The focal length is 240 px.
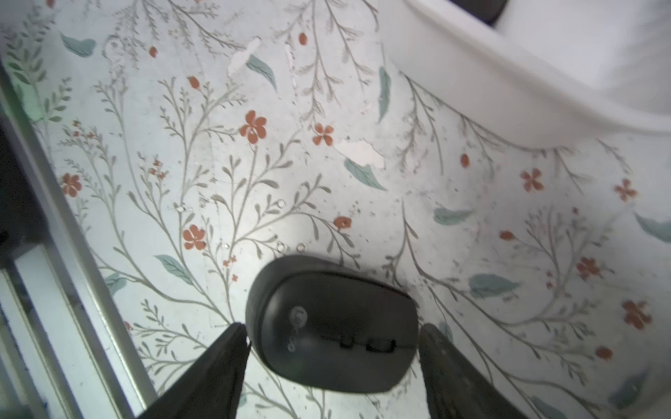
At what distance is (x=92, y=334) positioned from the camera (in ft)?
0.496

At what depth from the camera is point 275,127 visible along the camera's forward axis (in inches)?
6.08

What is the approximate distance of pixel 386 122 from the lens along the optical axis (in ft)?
0.497

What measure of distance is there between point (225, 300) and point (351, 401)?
97 millimetres

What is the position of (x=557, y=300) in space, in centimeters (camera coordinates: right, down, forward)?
(13.6, 5.3, 14.2)

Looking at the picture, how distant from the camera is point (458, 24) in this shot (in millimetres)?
85

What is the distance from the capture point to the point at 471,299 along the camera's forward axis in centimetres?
14.4

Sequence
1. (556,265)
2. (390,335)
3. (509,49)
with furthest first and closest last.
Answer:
(556,265), (390,335), (509,49)

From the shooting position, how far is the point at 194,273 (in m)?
0.152

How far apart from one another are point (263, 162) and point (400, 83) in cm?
10.1

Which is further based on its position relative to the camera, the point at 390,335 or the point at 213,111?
the point at 213,111

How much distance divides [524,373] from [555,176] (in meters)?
0.113

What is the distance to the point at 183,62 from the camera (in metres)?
0.160

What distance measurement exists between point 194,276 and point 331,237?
0.092 metres

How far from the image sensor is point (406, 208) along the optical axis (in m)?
0.148

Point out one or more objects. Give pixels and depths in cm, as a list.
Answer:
- oval mouse (327,301): 12.0 cm

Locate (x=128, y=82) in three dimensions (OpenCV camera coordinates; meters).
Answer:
(-0.140, -0.079, 0.161)

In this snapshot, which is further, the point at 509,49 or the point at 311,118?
the point at 311,118
